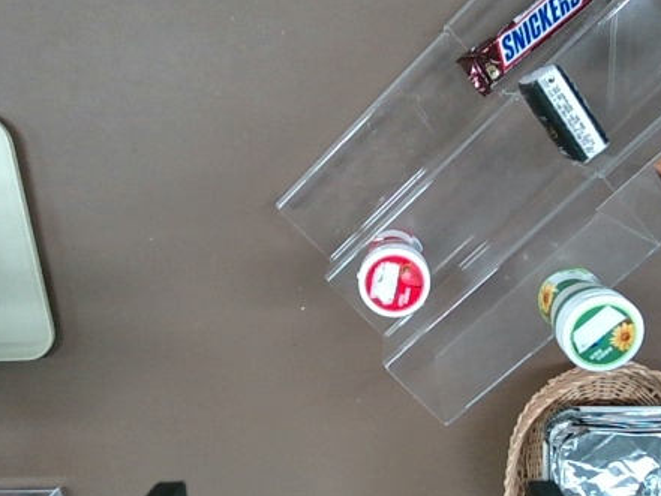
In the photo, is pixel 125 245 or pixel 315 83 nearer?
pixel 315 83

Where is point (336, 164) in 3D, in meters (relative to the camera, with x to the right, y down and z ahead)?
(0.006, -0.079, 0.572)

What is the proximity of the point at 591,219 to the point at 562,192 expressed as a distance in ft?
0.323

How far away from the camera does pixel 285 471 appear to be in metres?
0.655

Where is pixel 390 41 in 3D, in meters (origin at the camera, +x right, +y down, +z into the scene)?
(0.055, -0.186, 0.545)

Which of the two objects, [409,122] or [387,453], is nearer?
[409,122]

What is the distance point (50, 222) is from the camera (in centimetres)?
61.9

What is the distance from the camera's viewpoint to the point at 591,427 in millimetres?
537

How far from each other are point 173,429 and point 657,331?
0.520 metres

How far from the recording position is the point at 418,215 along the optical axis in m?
0.580

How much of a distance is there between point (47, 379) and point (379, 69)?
470 mm

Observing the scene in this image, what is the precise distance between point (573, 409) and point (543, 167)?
24.1 cm

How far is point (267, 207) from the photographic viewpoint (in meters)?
0.593

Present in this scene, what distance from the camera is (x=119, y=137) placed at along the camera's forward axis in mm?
591

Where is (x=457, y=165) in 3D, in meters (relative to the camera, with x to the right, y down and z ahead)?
(0.121, -0.079, 0.562)

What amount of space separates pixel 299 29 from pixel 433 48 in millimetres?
122

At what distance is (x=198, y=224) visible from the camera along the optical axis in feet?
1.980

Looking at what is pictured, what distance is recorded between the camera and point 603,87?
53.1cm

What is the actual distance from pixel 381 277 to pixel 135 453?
41.3cm

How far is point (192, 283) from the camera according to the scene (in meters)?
0.618

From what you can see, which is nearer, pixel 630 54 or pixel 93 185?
pixel 630 54
